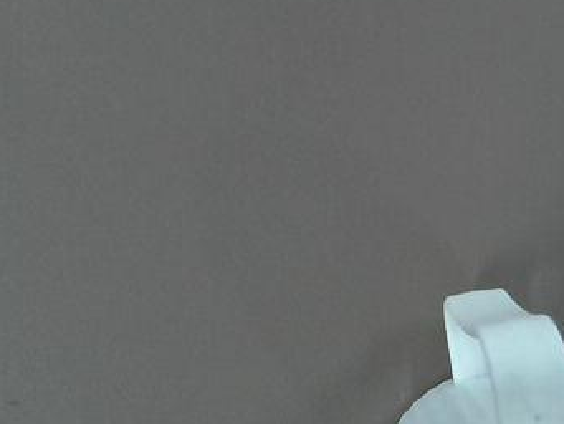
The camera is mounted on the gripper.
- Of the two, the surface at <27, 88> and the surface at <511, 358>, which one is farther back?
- the surface at <27, 88>
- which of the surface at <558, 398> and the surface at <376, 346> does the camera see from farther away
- the surface at <376, 346>
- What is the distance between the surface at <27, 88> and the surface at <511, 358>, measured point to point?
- 6.9 in
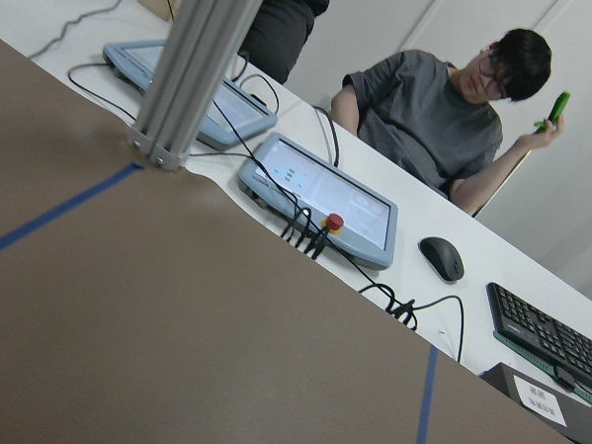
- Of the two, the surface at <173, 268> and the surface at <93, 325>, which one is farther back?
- the surface at <173, 268>
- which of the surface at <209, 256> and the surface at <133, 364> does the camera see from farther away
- the surface at <209, 256>
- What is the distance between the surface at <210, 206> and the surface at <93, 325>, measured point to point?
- 8.0 in
